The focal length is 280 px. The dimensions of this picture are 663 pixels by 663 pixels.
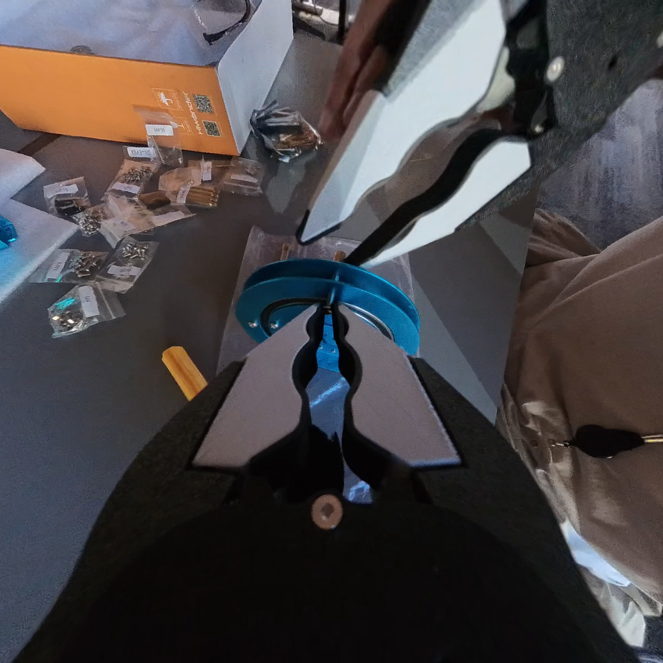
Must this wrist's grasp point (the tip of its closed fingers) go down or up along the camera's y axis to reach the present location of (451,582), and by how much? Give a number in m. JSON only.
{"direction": "down", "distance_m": 0.053}

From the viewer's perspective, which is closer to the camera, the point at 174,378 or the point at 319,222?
the point at 319,222

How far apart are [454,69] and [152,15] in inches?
19.58

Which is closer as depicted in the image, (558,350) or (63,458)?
(63,458)

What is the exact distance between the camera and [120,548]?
50 millimetres

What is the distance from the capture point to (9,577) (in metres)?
0.175

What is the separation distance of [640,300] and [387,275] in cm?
22.4

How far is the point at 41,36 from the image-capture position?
0.325 m

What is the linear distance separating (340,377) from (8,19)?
0.568 m

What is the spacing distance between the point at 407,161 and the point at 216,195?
24.3 cm

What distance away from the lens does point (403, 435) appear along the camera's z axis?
0.229 feet

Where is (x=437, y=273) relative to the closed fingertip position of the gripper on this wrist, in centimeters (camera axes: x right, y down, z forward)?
(11.0, -4.6, 13.7)

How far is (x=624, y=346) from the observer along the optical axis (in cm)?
25.5

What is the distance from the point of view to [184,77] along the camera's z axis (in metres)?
0.276

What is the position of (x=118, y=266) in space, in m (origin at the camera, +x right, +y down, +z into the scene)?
(-0.209, -0.064, 0.274)

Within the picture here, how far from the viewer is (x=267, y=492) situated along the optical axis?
0.189 ft

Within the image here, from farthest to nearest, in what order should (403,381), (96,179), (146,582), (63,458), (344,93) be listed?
1. (96,179)
2. (63,458)
3. (344,93)
4. (403,381)
5. (146,582)

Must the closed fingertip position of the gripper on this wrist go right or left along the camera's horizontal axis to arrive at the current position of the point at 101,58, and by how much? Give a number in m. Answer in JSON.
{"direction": "left", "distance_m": 0.225}

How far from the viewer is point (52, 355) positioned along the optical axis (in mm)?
235

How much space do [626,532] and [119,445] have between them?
43.0 cm

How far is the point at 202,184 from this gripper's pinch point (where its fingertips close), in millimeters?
278

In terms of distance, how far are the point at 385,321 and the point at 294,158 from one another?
0.302m

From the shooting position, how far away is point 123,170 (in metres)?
0.329

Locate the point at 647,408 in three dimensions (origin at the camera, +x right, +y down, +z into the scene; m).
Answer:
(0.263, 0.064, 0.232)

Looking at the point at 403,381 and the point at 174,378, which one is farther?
the point at 174,378

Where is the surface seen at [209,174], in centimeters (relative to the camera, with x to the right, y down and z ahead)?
(-14.5, -18.6, 32.9)

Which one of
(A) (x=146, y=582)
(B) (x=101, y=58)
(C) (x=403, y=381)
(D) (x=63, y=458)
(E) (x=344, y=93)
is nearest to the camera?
(A) (x=146, y=582)
